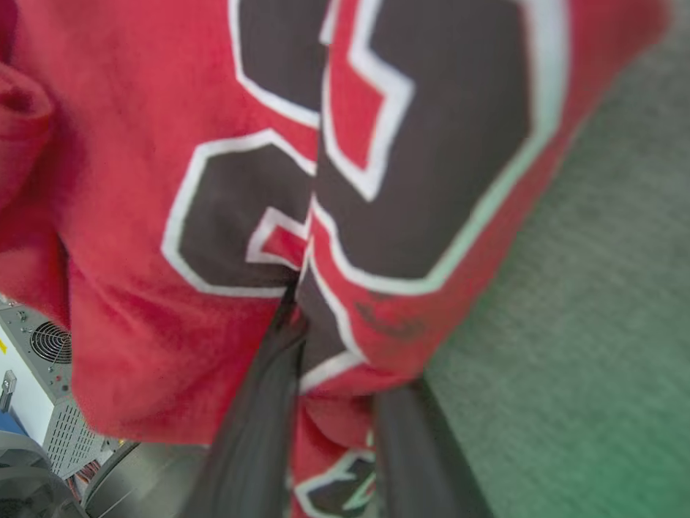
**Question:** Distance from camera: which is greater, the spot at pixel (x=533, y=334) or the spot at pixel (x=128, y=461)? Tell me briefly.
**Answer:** The spot at pixel (x=128, y=461), by depth.

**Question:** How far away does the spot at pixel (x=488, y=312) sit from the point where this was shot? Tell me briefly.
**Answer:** 74mm or so.

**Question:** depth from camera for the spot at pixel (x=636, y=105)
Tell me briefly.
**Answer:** 55mm from the camera.

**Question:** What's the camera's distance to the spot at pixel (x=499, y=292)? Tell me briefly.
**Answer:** It's roughly 72mm from the lens.

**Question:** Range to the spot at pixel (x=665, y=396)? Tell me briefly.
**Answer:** 61mm or so.

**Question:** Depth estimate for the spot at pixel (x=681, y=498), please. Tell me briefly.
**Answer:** The camera is 63mm from the spot at pixel (x=681, y=498).

